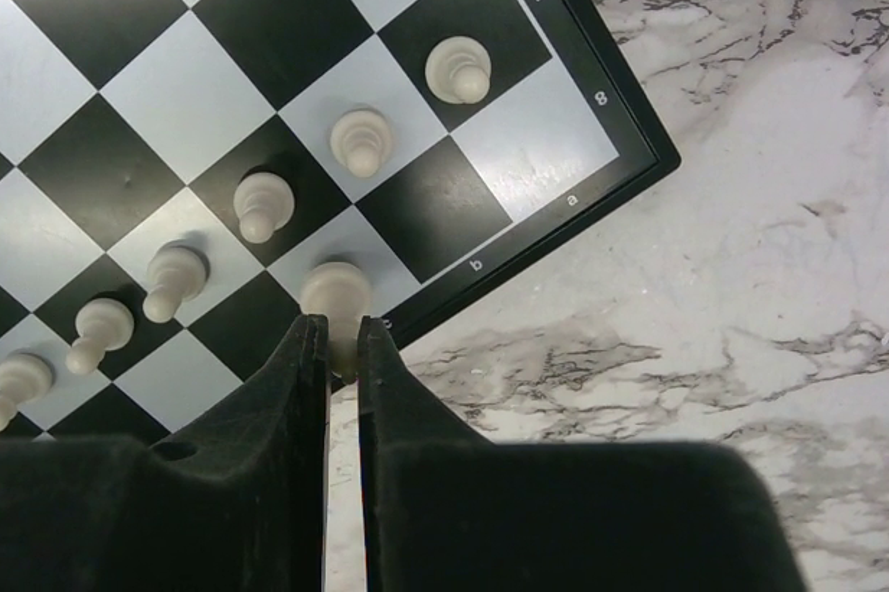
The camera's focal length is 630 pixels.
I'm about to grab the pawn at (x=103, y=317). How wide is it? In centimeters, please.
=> 1.3 cm.
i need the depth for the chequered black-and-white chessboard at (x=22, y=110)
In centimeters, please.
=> 15.7 cm.
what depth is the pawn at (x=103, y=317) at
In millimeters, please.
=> 176 mm.
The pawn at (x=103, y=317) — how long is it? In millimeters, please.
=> 20 mm.
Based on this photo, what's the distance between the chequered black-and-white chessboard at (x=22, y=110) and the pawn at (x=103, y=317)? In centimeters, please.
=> 5.9 cm.
